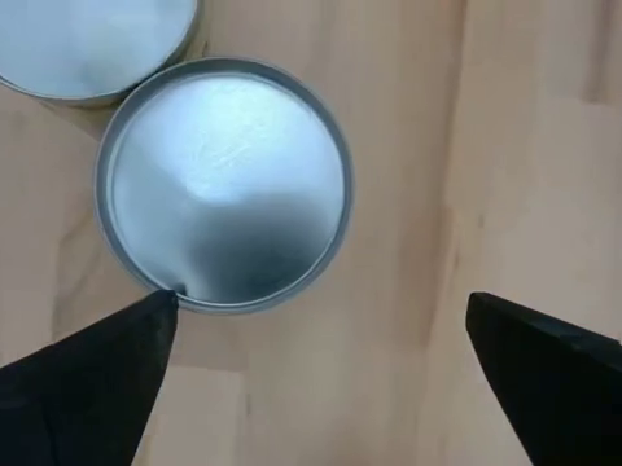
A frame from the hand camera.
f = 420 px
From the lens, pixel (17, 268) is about 17cm away.
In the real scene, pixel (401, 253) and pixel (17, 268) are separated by 17cm, point to point.
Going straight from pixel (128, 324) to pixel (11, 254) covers 13cm.
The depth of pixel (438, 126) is 20cm.
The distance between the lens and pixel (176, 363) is 18cm.
